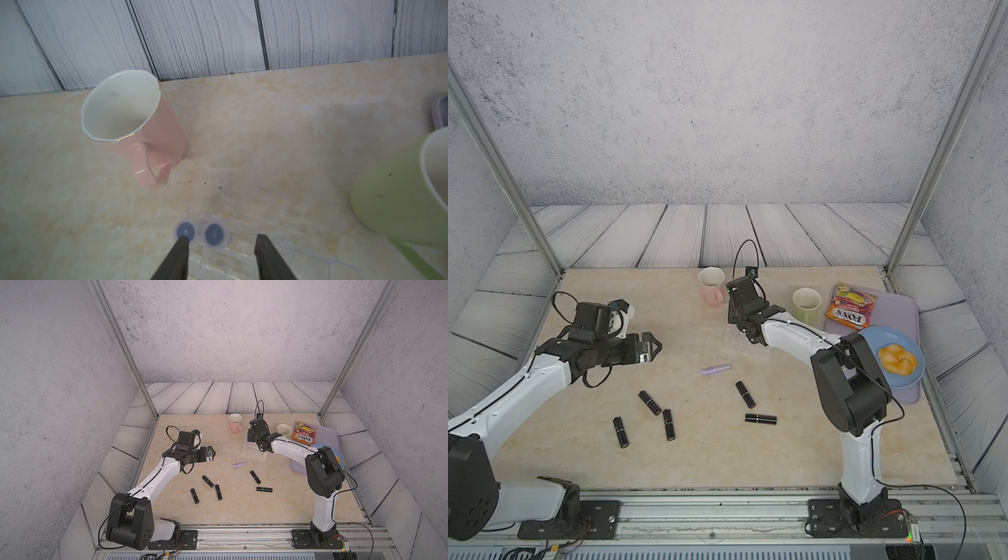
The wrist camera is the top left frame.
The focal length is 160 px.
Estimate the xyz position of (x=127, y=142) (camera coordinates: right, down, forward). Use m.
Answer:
(-0.085, -0.006, 0.141)

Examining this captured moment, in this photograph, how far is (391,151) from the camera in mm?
215

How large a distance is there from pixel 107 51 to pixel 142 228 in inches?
11.60

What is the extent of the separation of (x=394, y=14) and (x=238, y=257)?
39.9 cm

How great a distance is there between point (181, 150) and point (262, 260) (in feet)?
0.56

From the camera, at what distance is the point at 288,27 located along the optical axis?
0.25 meters

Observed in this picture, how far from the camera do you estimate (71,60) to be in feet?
0.98

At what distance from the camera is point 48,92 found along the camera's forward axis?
35.6 cm

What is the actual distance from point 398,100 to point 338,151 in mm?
133

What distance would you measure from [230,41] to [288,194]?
250mm

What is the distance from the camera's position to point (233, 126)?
0.843 feet

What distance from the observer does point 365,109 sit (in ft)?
0.80

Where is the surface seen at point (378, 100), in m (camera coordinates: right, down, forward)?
(0.248, -0.072, 0.247)

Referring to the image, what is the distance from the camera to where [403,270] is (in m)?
0.17

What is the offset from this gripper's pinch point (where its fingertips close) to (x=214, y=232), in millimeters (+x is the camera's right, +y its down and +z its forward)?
(-6, 3, 14)

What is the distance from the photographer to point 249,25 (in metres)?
0.25

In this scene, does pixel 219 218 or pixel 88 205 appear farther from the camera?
pixel 88 205

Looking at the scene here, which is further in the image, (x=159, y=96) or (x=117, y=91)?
(x=117, y=91)

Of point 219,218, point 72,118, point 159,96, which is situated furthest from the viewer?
point 72,118

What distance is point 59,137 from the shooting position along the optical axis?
11.37 inches

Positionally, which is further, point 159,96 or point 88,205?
point 88,205

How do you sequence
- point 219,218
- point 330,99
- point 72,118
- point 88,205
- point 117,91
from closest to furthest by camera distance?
point 117,91, point 219,218, point 88,205, point 330,99, point 72,118

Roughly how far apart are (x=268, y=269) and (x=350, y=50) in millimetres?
373

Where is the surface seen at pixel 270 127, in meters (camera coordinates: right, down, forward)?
(0.077, -0.032, 0.249)

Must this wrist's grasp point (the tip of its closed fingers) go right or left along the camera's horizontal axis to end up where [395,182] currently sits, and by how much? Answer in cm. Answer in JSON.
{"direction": "right", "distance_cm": 14.2}

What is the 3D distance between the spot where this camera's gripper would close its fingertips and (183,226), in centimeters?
3.2

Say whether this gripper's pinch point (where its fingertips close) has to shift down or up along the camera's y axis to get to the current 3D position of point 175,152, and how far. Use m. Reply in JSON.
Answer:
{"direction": "up", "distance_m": 0.047}
